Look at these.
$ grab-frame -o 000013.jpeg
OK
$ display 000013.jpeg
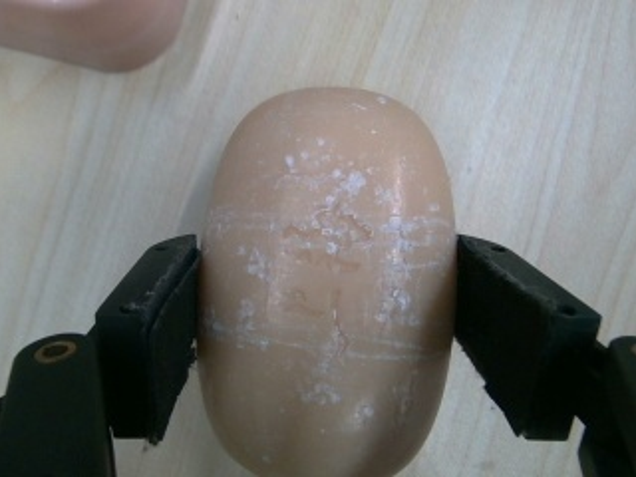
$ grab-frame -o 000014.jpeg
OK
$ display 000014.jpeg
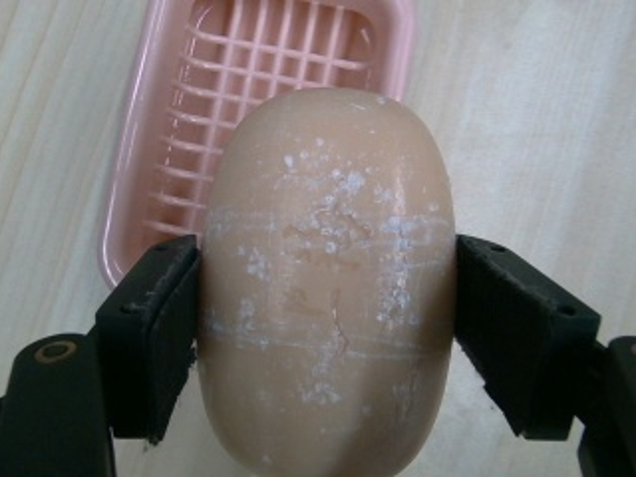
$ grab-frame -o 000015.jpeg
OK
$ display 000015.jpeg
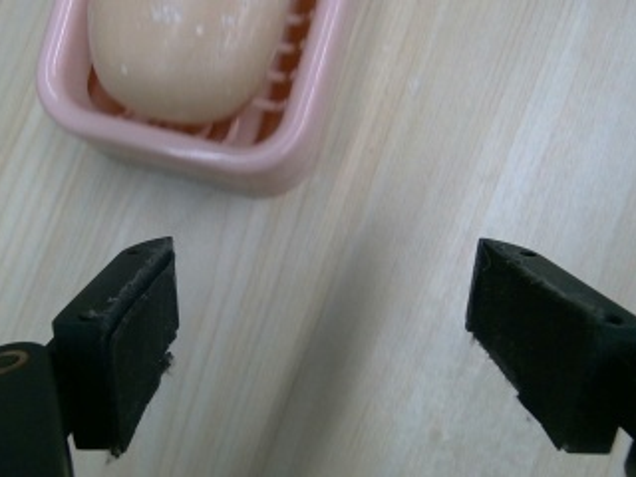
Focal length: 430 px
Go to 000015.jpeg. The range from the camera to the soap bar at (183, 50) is 0.111 m.
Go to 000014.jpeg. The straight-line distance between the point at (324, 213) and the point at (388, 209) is 0.012 m.
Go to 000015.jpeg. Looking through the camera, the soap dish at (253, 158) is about 0.120 m away.
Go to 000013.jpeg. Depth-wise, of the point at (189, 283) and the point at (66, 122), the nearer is the point at (189, 283).
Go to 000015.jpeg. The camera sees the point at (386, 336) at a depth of 0.149 m.
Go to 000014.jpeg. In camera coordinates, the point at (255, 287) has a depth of 0.079 m.
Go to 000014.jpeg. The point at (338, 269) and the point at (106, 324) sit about 0.040 m from each other.
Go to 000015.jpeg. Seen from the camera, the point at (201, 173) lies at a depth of 0.136 m.
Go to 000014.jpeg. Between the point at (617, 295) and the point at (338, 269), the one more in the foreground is the point at (338, 269).
